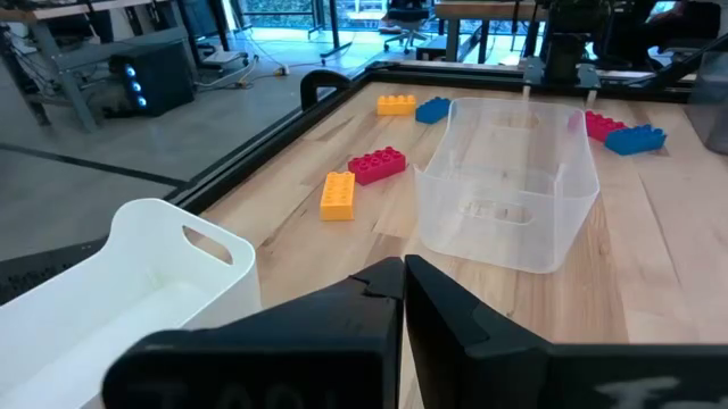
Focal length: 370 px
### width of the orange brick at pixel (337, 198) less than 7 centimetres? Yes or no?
yes

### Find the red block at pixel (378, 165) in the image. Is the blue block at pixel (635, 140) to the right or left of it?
right

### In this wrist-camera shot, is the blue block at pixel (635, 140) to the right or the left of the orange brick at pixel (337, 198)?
right

